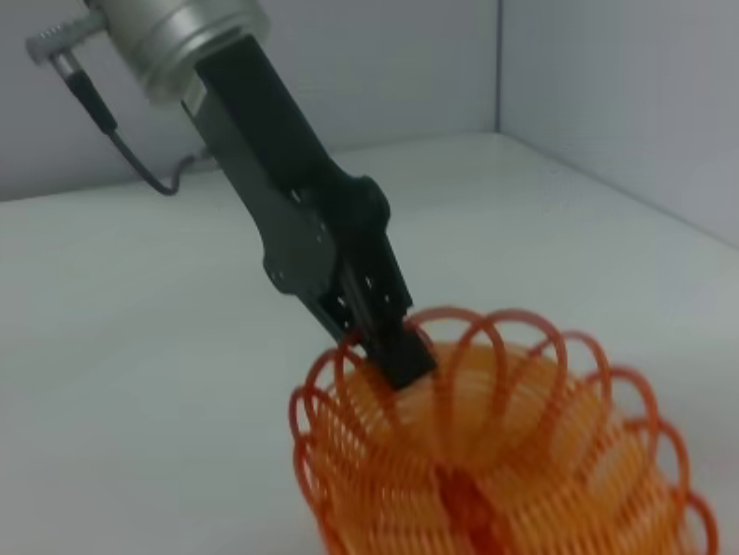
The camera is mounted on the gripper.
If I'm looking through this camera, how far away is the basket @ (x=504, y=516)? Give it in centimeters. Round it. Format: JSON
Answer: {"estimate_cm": 39}
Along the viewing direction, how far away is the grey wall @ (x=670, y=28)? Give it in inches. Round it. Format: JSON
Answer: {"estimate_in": 27}
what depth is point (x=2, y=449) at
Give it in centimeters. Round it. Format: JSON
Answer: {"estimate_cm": 49}
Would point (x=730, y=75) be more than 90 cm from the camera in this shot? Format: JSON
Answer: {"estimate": false}
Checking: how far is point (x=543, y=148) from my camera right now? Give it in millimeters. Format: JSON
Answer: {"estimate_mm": 855}
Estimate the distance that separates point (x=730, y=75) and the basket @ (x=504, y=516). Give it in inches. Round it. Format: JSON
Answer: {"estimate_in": 14}
